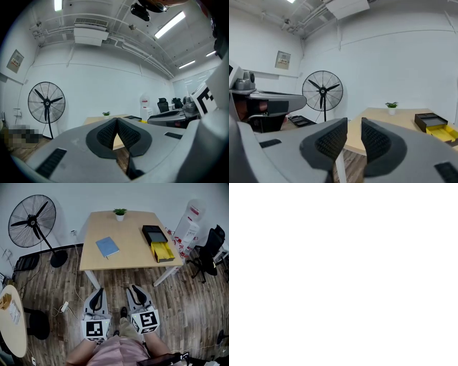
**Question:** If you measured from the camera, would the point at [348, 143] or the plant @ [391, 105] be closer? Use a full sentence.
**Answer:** Between the point at [348, 143] and the plant @ [391, 105], the one closer to the camera is the point at [348, 143].

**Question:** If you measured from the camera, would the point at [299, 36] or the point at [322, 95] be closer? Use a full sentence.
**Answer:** Between the point at [299, 36] and the point at [322, 95], the one closer to the camera is the point at [322, 95].

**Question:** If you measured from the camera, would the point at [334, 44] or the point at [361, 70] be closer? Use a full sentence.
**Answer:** Between the point at [334, 44] and the point at [361, 70], the one closer to the camera is the point at [361, 70].

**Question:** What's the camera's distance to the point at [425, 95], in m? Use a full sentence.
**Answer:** The camera is separated from the point at [425, 95] by 0.799 meters.

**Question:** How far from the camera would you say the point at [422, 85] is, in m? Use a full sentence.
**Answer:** The depth of the point at [422, 85] is 0.819 meters.

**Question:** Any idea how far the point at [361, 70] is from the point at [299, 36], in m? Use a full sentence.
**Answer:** Taking depth into account, the point at [361, 70] and the point at [299, 36] are 2.713 meters apart.

